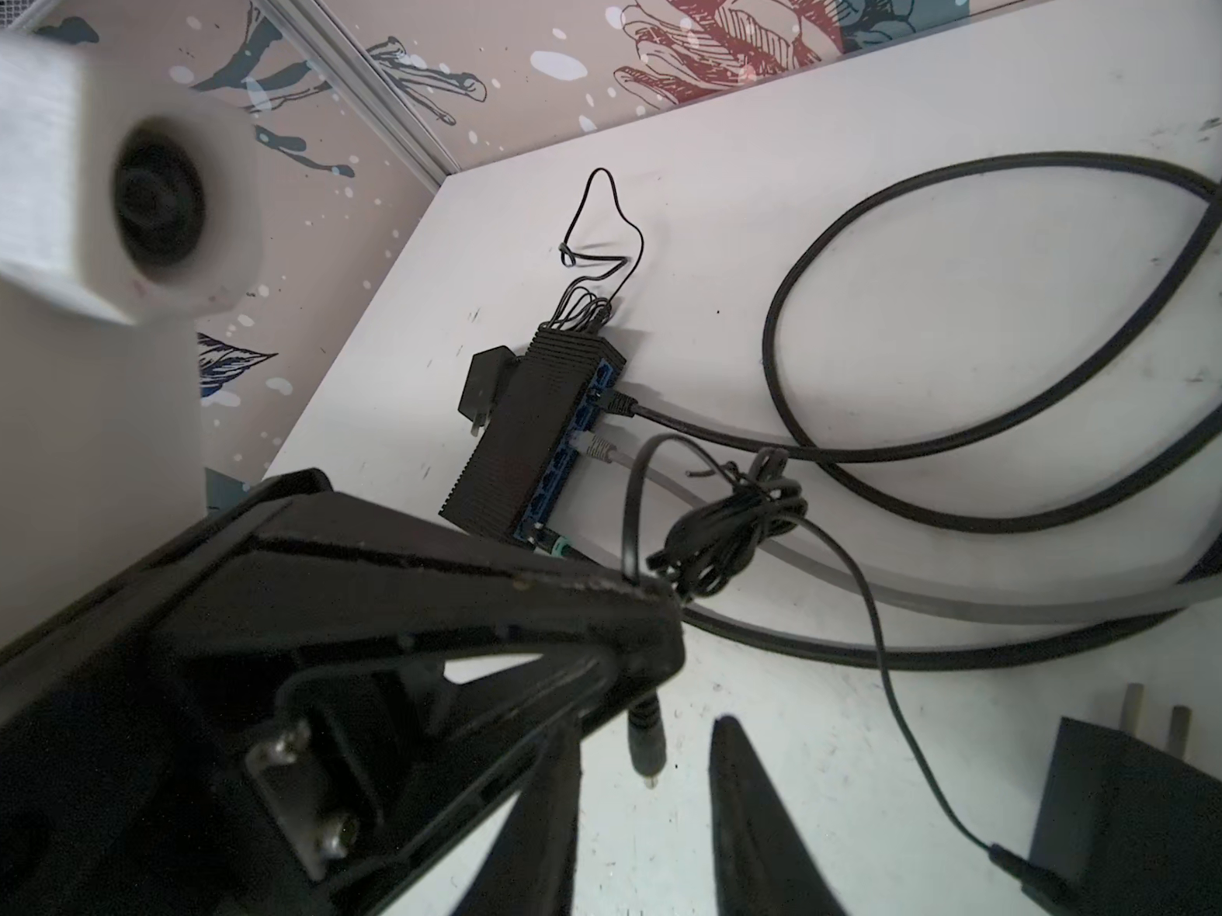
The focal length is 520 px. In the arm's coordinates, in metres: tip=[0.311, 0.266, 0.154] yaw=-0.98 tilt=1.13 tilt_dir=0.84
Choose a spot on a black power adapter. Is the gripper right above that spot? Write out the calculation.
Black power adapter: at (1141, 824)
Going straight down, the gripper lands at: (819, 783)
Gap right in the picture ~ 0.087 m
Gap up in the picture ~ -0.014 m
Picture right, in the arm's axes = (cos(yaw), sin(yaw)) = (cos(-0.98), sin(-0.98)) = (0.557, -0.830)
Picture up, in the arm's axes = (-sin(yaw), cos(yaw)) = (0.830, 0.557)
Move = gap right * picture right + gap up * picture up = 0.087 * (0.557, -0.830) + (-0.014) * (0.830, 0.557) = (0.037, -0.080) m
Goal = tip + move = (0.311, 0.266) + (0.037, -0.080) = (0.348, 0.186) m
Length of the move = sqrt(0.037**2 + (-0.080)**2) = 0.088 m
Lined up (within 0.02 m)? 0.088 >= 0.02, so no
